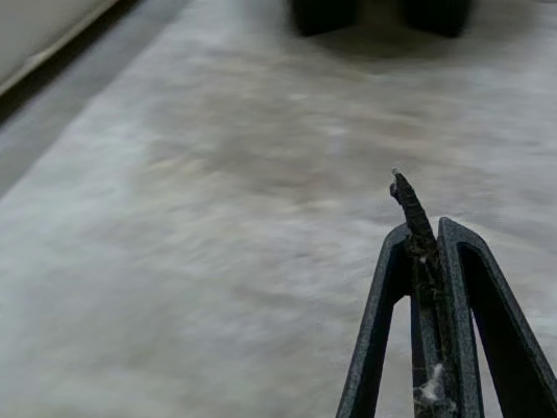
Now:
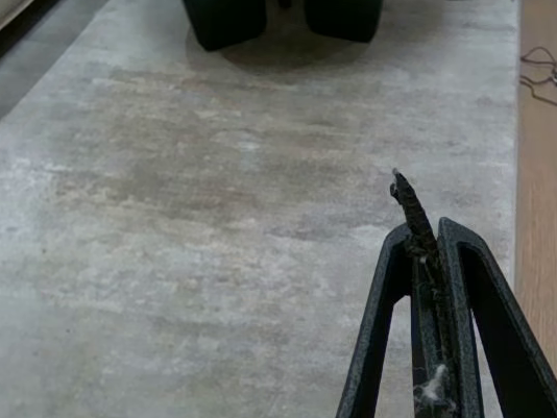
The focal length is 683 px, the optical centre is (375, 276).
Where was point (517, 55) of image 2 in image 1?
out of view
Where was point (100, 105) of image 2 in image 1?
[196, 82]
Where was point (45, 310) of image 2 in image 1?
[133, 269]
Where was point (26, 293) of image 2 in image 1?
[117, 252]
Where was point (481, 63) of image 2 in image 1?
out of view
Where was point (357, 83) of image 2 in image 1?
[443, 78]
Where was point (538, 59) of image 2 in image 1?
out of view
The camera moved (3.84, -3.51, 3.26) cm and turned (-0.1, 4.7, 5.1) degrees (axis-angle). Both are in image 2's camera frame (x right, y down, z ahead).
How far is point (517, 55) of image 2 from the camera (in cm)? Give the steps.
In image 1: out of view, so can't triangulate
Estimated depth ≈ 216.1 cm
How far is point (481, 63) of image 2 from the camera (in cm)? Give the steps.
In image 1: out of view, so can't triangulate
Estimated depth ≈ 212.7 cm
